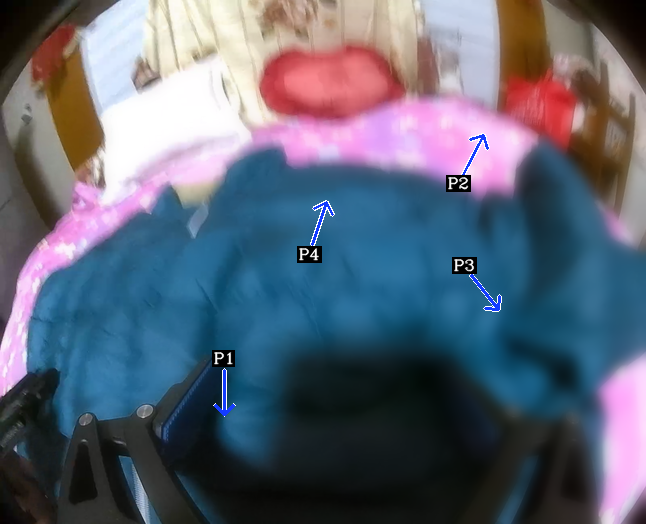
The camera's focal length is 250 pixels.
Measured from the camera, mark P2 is 14.9 in away.
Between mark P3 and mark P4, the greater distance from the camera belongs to mark P4.
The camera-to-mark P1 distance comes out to 3.7 in.
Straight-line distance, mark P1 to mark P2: 24.0 in.
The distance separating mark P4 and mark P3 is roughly 5.8 in.
